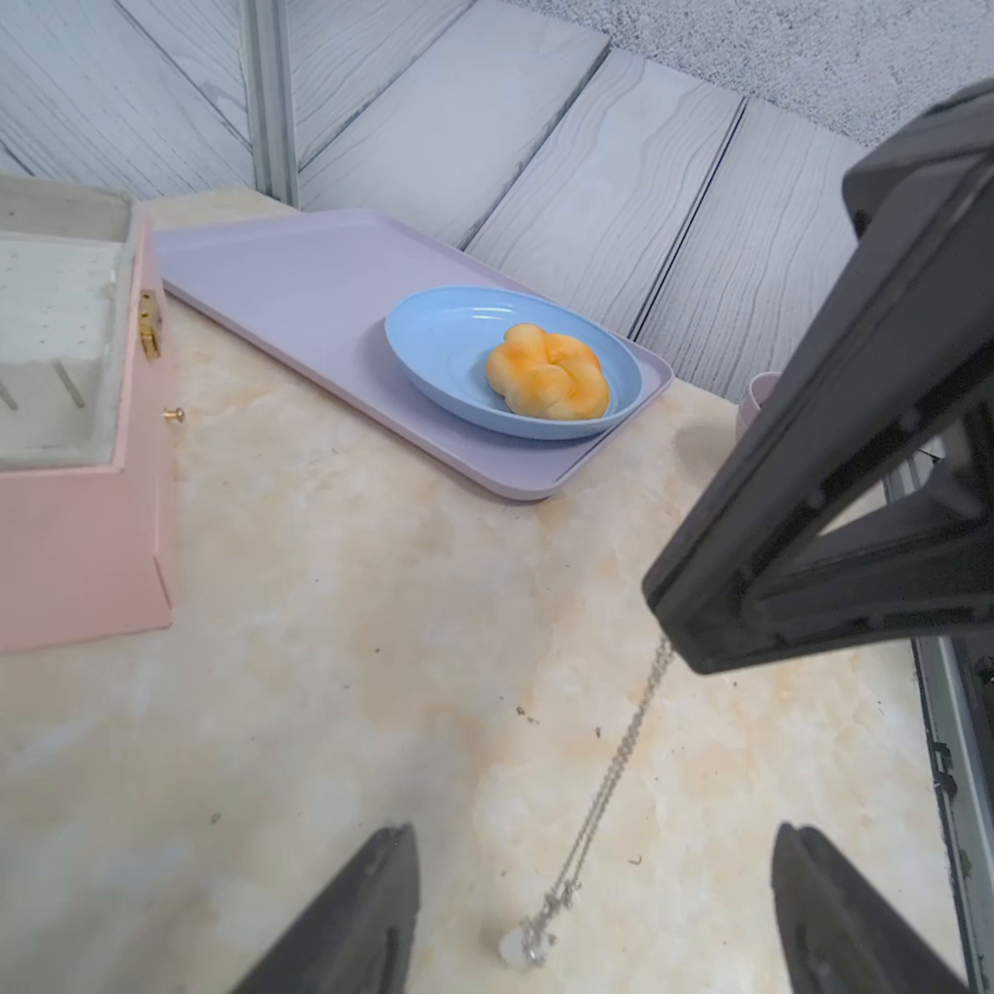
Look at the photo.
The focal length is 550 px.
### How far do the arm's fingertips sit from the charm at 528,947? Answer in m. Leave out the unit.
0.120

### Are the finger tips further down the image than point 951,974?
no

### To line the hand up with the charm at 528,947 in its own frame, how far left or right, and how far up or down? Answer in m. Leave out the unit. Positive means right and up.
(-0.017, -0.111)

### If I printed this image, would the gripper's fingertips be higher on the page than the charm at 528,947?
yes

